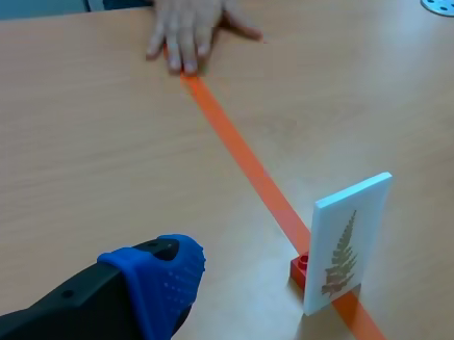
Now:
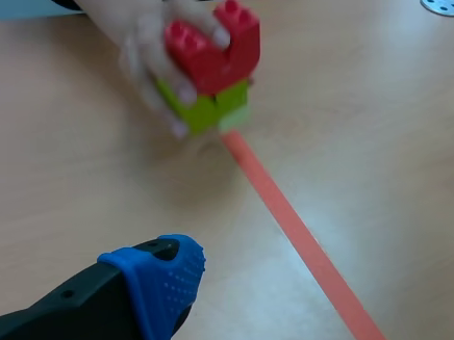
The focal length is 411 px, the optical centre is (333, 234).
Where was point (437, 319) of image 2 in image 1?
[437, 320]
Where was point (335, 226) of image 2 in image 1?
hidden
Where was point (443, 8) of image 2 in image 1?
[443, 8]
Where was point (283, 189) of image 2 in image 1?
[284, 190]
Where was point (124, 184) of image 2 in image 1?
[125, 184]
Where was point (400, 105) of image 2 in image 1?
[400, 105]
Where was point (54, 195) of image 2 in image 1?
[55, 196]
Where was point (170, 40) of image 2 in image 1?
moved
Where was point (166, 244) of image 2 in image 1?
on the gripper
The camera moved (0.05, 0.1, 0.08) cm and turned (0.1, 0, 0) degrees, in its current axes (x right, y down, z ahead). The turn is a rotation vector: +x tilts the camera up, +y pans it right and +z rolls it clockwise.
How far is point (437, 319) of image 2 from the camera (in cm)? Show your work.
Same point in image 1: (437, 320)
Lens distortion: small
With the camera's turn undone = (437, 320) rotated by (-0.1, 0, 0) degrees = (437, 321)
Shift in y = 321 - 319 = 2 px, too small to triangulate
Estimated depth: about 31.4 cm
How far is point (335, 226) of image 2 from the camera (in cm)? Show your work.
Same point in image 1: hidden, so can't triangulate
Estimated depth: about 35.5 cm
